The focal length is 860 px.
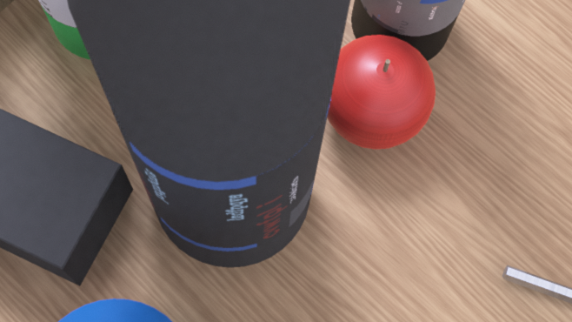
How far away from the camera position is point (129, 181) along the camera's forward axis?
1.520ft

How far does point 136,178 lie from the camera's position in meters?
0.481

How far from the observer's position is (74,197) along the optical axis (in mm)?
430

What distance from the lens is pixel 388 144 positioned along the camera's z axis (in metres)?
0.460

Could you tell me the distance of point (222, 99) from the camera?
0.247 m

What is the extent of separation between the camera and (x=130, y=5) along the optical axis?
0.231m

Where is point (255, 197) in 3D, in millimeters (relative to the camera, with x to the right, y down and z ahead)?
(-12, 15, 347)

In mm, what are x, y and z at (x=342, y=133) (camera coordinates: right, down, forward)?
(30, -15, 465)

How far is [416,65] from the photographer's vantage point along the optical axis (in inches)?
17.73

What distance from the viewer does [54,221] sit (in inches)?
16.77

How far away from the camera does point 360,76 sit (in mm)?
444

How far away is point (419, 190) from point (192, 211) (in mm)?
165

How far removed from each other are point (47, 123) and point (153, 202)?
0.390 feet

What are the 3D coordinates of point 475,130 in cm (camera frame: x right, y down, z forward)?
(11.0, -1.8, 49.7)
